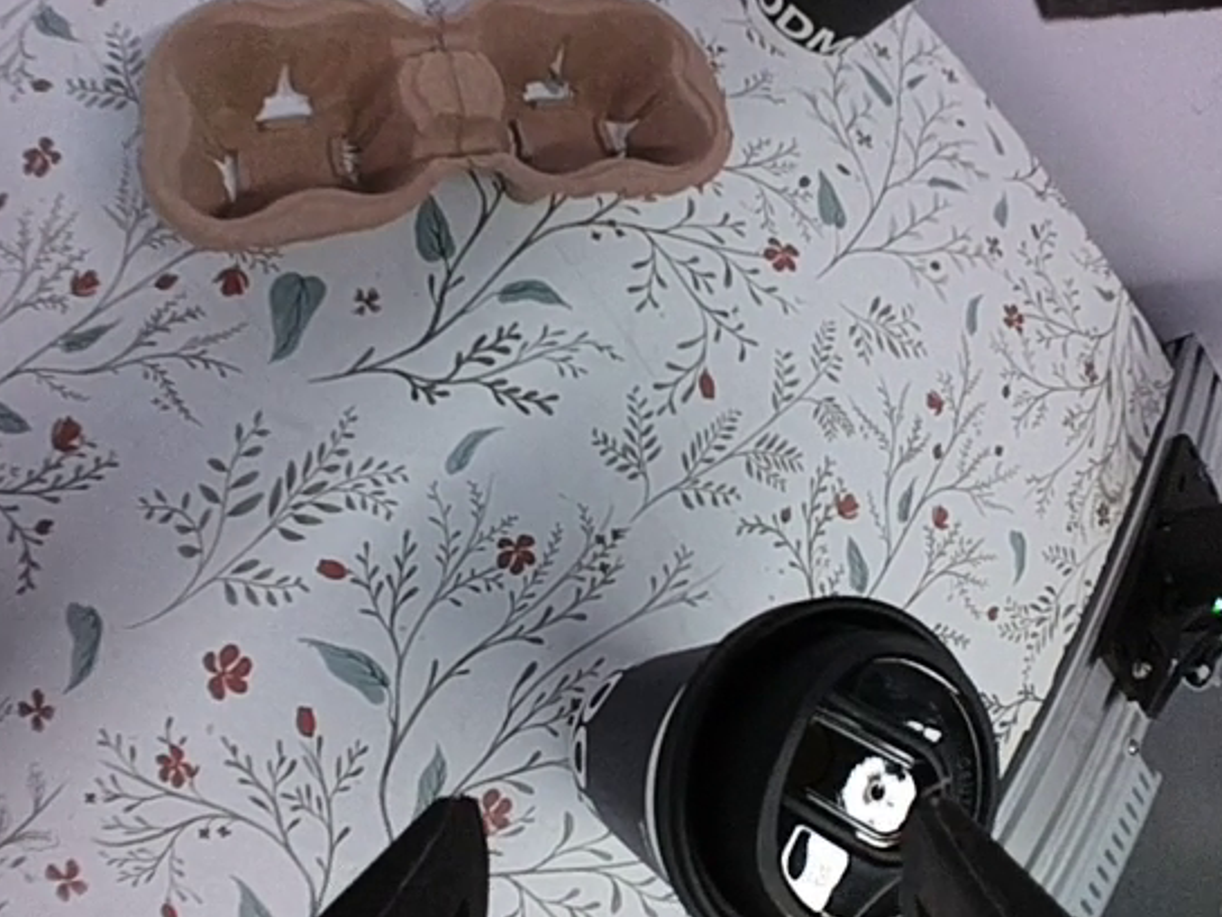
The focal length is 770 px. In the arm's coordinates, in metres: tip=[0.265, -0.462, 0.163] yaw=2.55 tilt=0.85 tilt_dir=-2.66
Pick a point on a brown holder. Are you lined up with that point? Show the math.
Brown holder: pixel (306, 113)
Going straight down, the gripper lands at: (461, 729)
Error right in the image ≈ -0.081 m
Error up in the image ≈ 0.214 m
Image right, in the arm's axes = (cos(yaw), sin(yaw)) = (cos(2.55), sin(2.55)) = (-0.830, 0.558)
Image up, in the arm's axes = (-sin(yaw), cos(yaw)) = (-0.558, -0.830)
Move = error right × image right + error up × image up = -0.081 × (-0.830, 0.558) + 0.214 × (-0.558, -0.830) = (-0.052, -0.223) m
Goal = tip + move = (0.265, -0.462) + (-0.052, -0.223) = (0.213, -0.685) m
Length of the move = √((-0.052)² + (-0.223)²) = 0.229 m
Lined up (within 0.02 m)? 0.229 ≥ 0.02, so no
